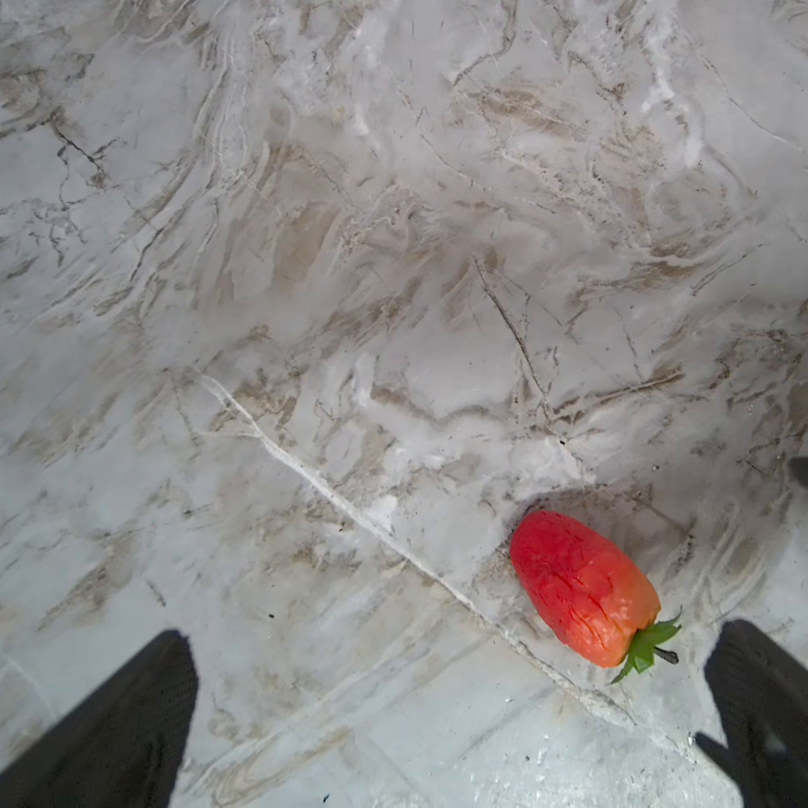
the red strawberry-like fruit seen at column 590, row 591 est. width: 2 inches
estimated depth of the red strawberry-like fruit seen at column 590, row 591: 10 inches
